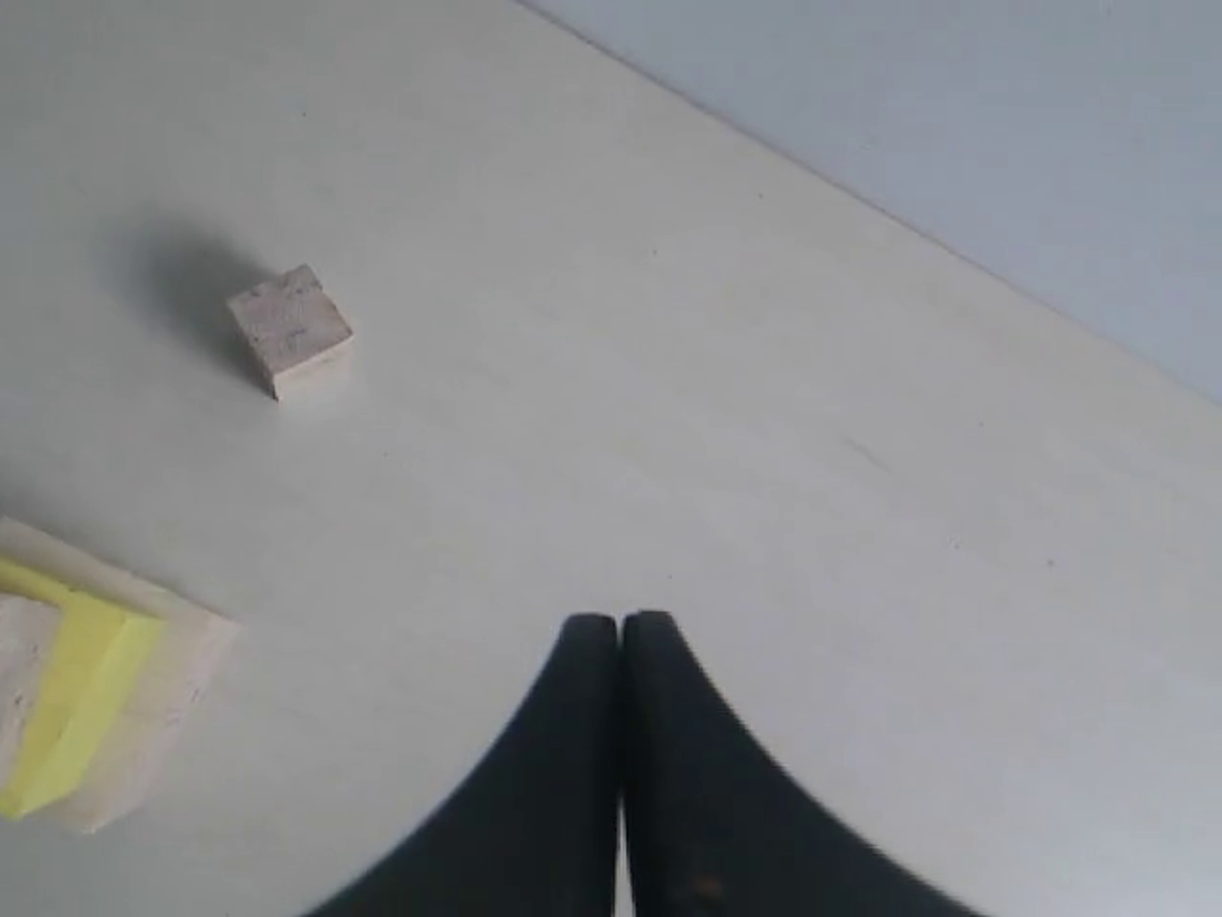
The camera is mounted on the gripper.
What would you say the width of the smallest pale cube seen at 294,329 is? 4 centimeters
